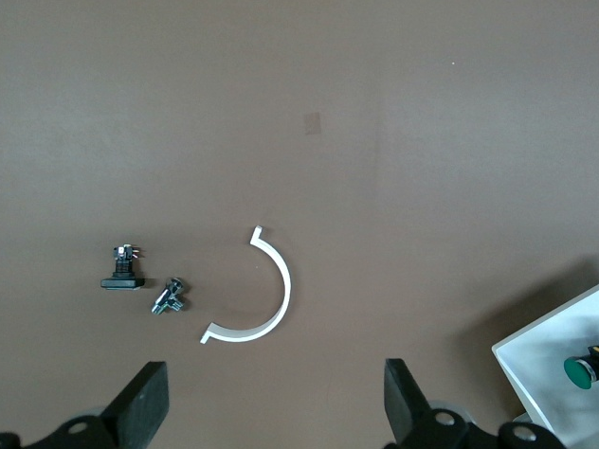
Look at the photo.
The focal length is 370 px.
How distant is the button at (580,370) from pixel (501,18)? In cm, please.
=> 50.9 cm
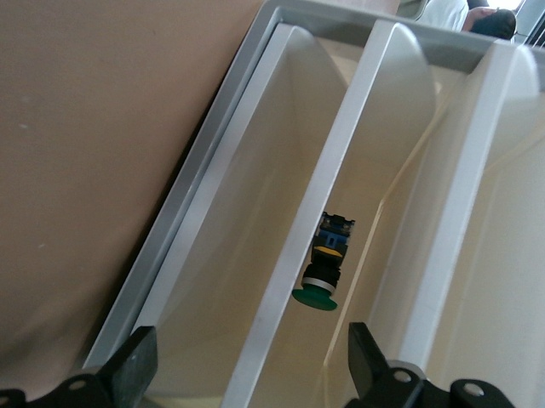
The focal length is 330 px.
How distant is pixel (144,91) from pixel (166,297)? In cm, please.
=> 11.4 cm
